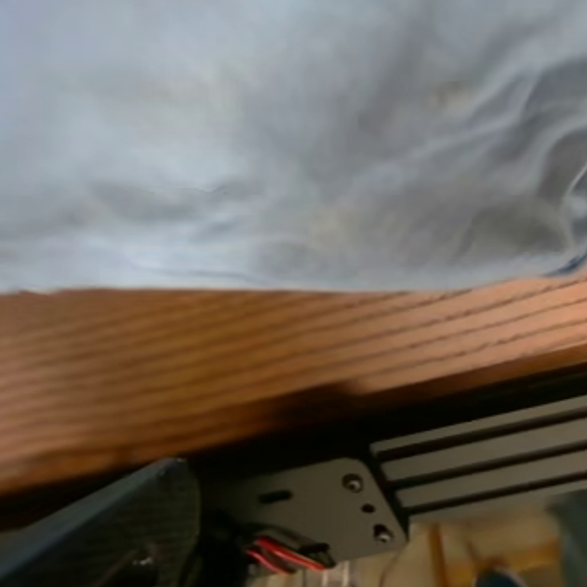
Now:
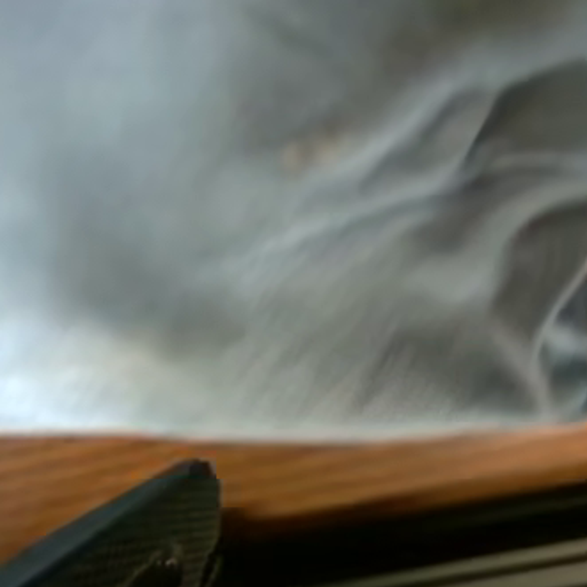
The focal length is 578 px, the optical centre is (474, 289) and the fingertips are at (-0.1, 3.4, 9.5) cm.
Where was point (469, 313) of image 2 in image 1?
[524, 195]
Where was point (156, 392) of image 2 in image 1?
[336, 250]
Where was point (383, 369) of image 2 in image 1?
[473, 231]
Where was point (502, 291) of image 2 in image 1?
[544, 181]
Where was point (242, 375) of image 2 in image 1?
[389, 236]
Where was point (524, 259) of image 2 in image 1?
[556, 161]
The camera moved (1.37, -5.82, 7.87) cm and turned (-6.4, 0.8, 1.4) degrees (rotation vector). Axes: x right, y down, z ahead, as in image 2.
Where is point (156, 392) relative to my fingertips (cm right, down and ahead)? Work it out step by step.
Same point in image 1: (336, 250)
Lens distortion: small
Without the rotation = (336, 250) rotated by (6.4, -0.8, -1.4) degrees = (324, 188)
Disparity in y = 188 - 392 = -204 px
Pixels from centre = 188 - 289 = -101 px
Depth = (focal length × move down - pixels from centre × move ahead) / disparity = (578 × (-5.82) - (-101) × 7.87) / (-204) = (-3363.96 - (-794.87)) / (-204) = -2569.09 / (-204) = 12.6 cm
Right of the camera = (x - centre x) × depth / focal length = (156 - 474) × 12.6 / 578 = -6.9 cm
Down from the camera = (y - centre y) × depth / focal length = (392 - 289) × 12.6 / 578 = 2.2 cm
Offset = (right, down, depth) - fingertips = (-6.9, 2.2, 12.6) - (-0.1, 3.4, 9.5) = (-6.8, -1.2, 3.1) cm
Between the fingers? no
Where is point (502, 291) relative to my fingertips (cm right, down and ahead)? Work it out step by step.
Same point in image 1: (544, 181)
Lens distortion: small
Without the rotation = (544, 181) rotated by (6.4, -0.8, -1.4) degrees = (534, 111)
Disparity in y = 111 - 291 = -180 px
Pixels from centre = 111 - 289 = -178 px
Depth = (focal length × move down - pixels from centre × move ahead) / disparity = (578 × (-5.82) - (-178) × 7.87) / (-180) = (-3363.96 - (-1400.86)) / (-180) = -1963.1 / (-180) = 10.9 cm
Right of the camera = (x - centre x) × depth / focal length = (502 - 474) × 10.9 / 578 = 0.5 cm
Down from the camera = (y - centre y) × depth / focal length = (291 - 289) × 10.9 / 578 = 0.0 cm
Offset = (right, down, depth) - fingertips = (0.5, 0.0, 10.9) - (-0.1, 3.4, 9.5) = (0.6, -3.4, 1.4) cm
Between the fingers? no
